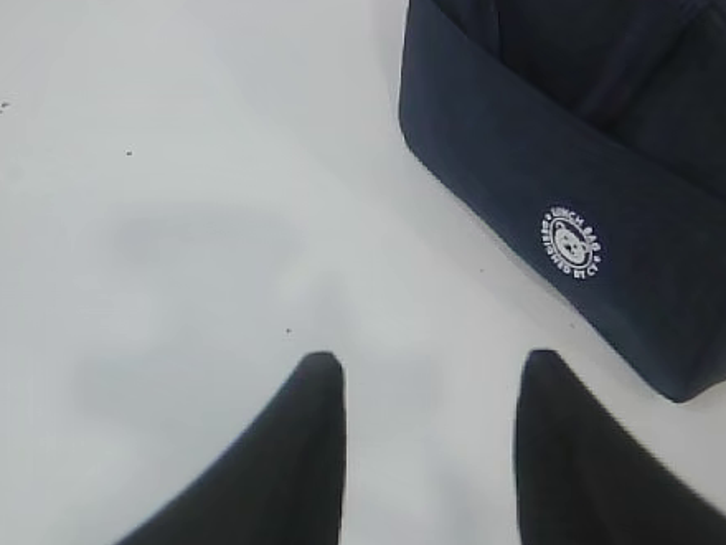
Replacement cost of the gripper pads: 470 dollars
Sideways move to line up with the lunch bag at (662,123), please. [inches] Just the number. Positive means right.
3.5
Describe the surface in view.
It is a plain, whitish surface with a few small dark specks.
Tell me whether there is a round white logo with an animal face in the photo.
Yes, there is a round white logo with an animal face.
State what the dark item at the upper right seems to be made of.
It seems to be made of fabric.
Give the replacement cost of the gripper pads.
The gripper pads cost 470 dollars to replace.
